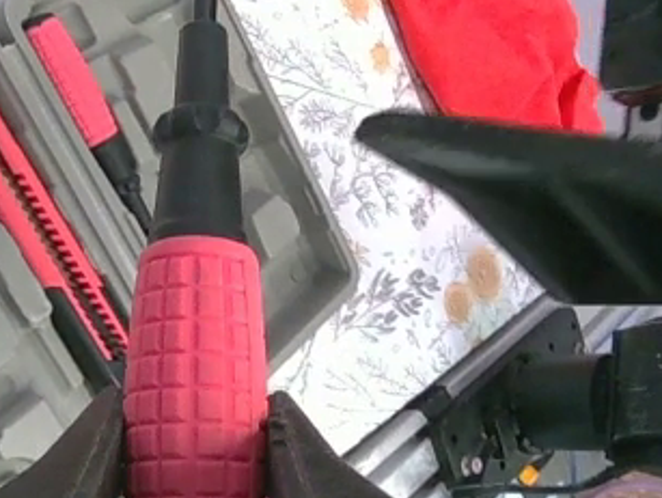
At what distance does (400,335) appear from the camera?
511 mm

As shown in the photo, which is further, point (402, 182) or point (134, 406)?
point (402, 182)

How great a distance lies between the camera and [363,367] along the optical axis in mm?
481

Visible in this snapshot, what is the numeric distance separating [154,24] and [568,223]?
0.864 ft

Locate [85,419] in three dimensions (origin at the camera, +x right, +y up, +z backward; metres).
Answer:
(-0.036, -0.025, -0.120)

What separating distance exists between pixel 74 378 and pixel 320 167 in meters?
0.204

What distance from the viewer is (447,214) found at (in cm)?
56.8

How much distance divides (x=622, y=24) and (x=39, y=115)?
21.0cm

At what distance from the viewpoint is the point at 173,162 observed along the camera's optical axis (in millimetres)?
135

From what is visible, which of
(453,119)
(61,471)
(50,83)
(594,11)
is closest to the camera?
(61,471)

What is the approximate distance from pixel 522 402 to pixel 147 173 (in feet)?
1.016

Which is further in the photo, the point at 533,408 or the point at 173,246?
the point at 533,408

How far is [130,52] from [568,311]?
1.302 feet

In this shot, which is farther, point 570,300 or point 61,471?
point 570,300

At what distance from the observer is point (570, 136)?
16.7 cm

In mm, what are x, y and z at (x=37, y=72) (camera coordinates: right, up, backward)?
(-115, 70, -322)

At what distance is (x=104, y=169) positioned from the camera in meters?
0.346

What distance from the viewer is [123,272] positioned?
340mm

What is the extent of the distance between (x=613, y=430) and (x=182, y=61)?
1.421 ft

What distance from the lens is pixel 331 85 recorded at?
498 mm

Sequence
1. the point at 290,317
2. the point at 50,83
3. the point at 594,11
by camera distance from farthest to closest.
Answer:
the point at 594,11 → the point at 290,317 → the point at 50,83

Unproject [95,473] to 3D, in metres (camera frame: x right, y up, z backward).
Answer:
(-0.028, -0.027, -0.098)

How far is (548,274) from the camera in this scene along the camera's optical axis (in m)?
0.209
